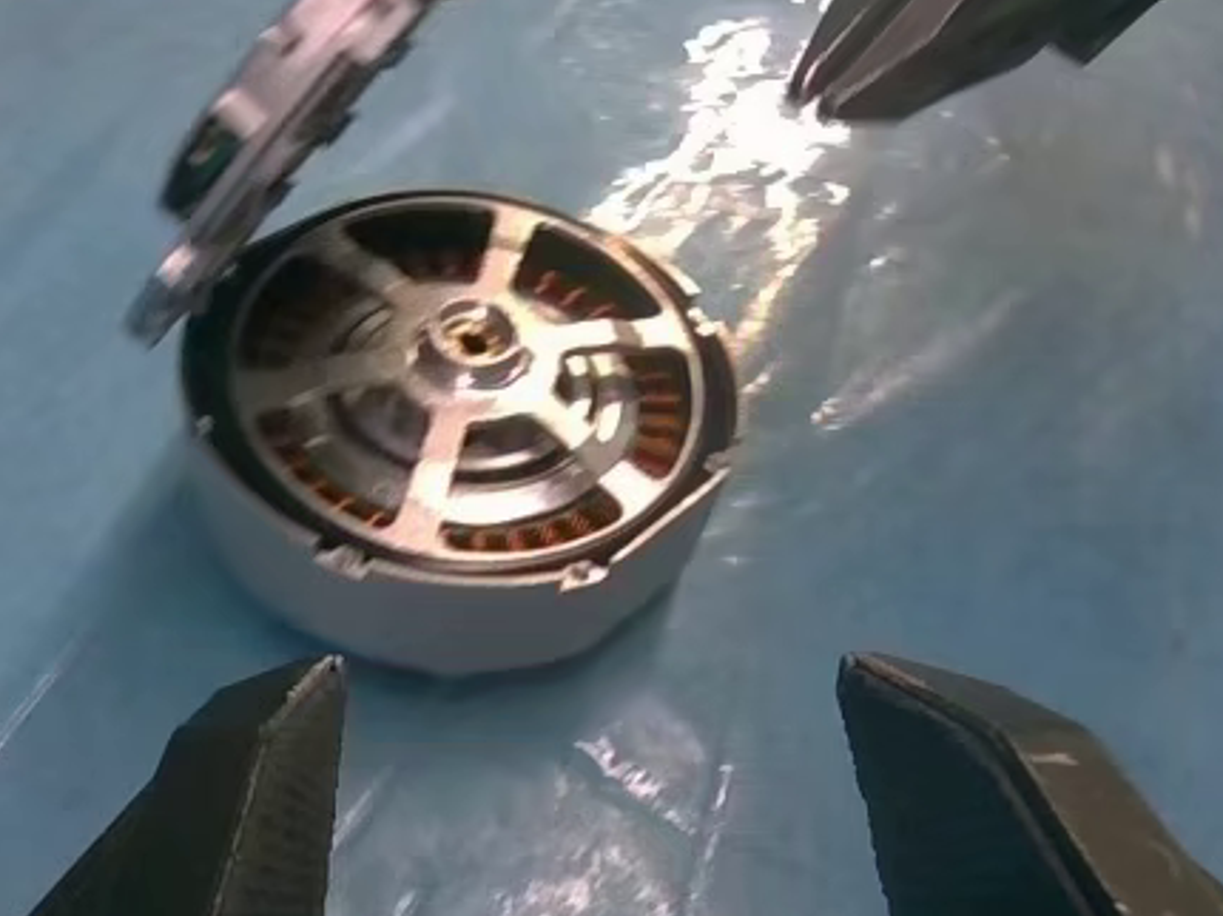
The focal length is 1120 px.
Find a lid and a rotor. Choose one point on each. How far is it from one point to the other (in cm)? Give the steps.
Lid: pixel (325, 72), depth ≈ 13.1 cm
Rotor: pixel (465, 413), depth ≈ 17.7 cm
Difference across the image ≈ 3.7 cm
Depth difference = 17.7 - 13.1 = 4.6 cm
Straight-line distance = sqrt(difference across the image^2 + depth difference^2) = sqrt(3.7^2 + 4.6^2) = 5.9 cm
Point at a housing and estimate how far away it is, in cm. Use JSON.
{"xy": [459, 587], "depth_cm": 16.4}
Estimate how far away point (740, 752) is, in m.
0.19
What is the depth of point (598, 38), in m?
0.32
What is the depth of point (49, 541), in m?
0.20
